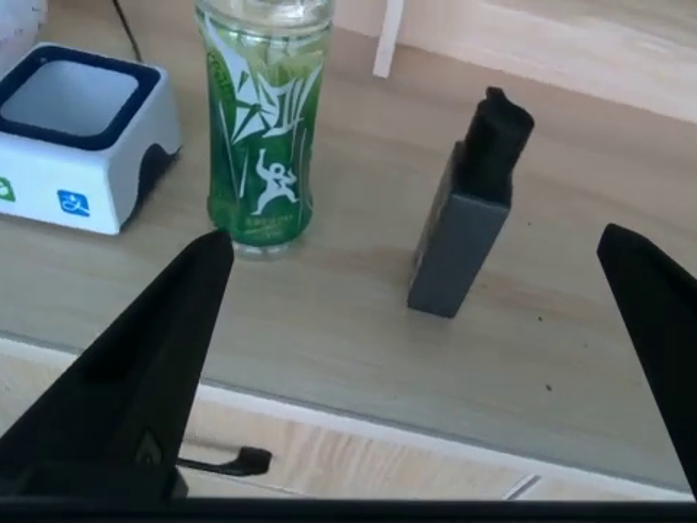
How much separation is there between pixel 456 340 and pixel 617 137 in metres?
0.380

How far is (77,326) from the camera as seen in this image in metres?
0.287

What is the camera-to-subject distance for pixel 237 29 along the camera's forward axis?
8.40 inches

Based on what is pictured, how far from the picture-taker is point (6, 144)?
0.293 meters

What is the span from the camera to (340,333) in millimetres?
308

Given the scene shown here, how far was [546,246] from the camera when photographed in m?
0.391

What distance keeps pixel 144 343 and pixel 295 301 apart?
0.233m

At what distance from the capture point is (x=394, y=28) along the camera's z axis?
510mm

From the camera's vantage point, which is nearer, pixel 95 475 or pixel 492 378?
pixel 95 475

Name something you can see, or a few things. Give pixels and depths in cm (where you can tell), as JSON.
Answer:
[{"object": "dark grey pump bottle", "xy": [466, 225], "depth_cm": 25.8}, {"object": "green clear drink bottle", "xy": [266, 124]}, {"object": "white scanner box", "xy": [58, 137], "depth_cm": 29.8}]

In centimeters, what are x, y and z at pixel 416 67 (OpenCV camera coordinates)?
(8.1, -23.0, 56.1)

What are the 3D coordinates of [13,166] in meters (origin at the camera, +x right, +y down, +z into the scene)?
(-0.197, -0.056, 0.298)

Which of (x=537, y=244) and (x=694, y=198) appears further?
(x=694, y=198)

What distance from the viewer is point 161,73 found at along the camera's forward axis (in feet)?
1.133

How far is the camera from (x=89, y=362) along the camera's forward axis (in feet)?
0.262

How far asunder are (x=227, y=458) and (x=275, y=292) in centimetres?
13.5

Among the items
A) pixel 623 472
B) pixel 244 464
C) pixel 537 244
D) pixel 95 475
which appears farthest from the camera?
pixel 537 244

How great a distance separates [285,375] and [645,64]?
568 mm
